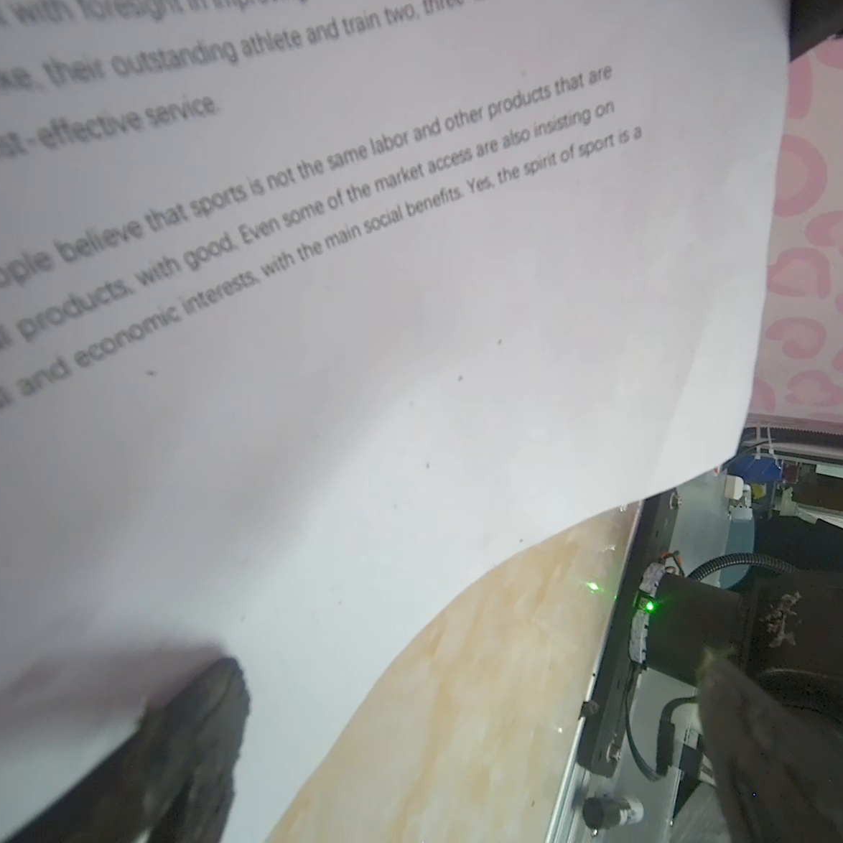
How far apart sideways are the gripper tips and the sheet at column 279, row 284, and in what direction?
Left: 1.3 inches.

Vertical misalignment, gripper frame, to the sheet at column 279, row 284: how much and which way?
Up: 2.7 inches.

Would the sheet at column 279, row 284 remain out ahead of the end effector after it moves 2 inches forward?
No.

